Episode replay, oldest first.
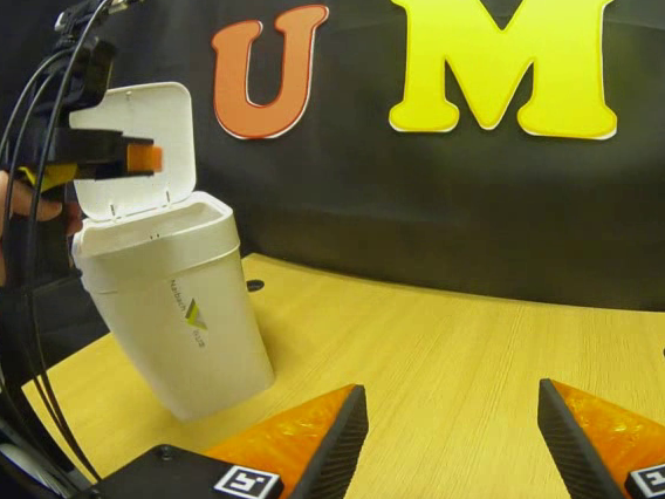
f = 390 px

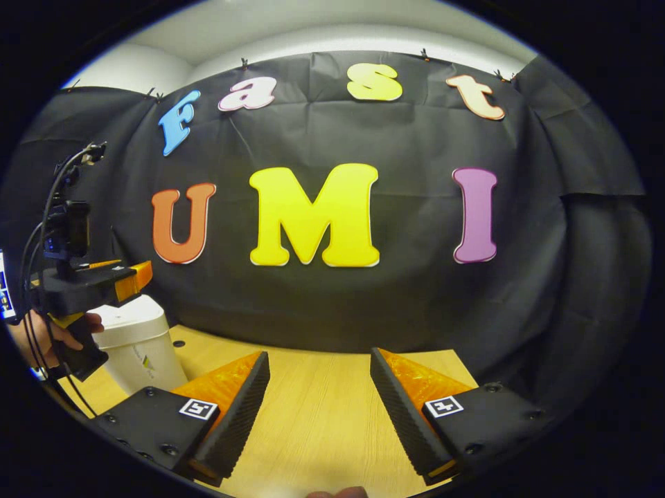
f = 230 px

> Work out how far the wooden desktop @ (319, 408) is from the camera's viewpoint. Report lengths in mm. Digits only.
399
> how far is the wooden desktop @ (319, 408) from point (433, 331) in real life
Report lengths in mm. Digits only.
424
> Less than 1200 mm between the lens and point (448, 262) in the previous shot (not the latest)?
yes
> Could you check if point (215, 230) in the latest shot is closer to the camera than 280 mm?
no
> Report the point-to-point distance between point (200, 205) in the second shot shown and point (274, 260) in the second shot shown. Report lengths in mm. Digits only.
326
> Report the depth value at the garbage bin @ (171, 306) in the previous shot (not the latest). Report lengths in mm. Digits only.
403
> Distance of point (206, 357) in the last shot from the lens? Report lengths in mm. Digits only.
550
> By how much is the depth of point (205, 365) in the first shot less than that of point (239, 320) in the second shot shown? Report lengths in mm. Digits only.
196
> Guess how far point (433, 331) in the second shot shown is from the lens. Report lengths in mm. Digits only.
598
